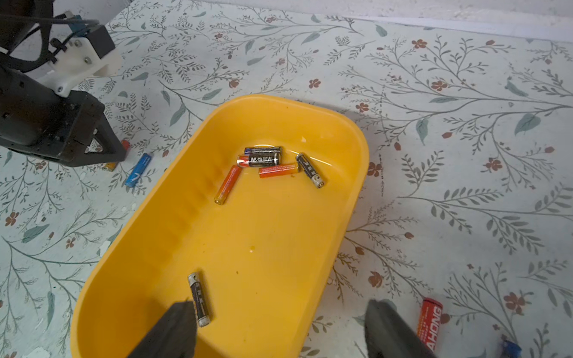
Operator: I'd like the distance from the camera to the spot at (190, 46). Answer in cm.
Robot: Approx. 47.7 cm.
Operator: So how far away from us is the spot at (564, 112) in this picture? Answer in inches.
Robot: Approx. 11.5 in.
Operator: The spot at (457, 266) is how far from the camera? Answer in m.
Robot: Approx. 0.243 m.
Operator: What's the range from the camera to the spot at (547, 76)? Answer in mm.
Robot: Approx. 315 mm.
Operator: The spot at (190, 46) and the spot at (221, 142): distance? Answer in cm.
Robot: Approx. 26.2 cm.
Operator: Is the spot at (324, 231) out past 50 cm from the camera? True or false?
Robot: False.
